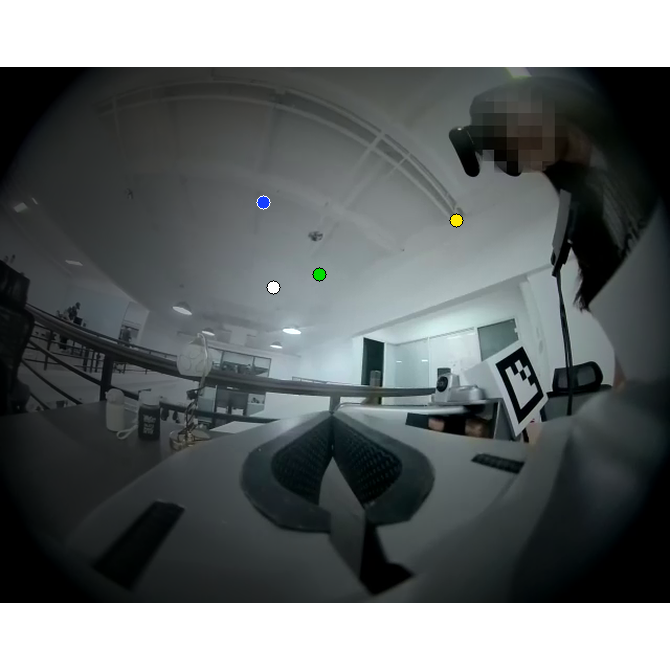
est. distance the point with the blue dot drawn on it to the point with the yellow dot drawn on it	10.5 feet
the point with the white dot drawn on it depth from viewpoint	13.9 feet
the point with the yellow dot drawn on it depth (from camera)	6.0 feet
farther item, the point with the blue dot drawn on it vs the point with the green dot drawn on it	the point with the green dot drawn on it
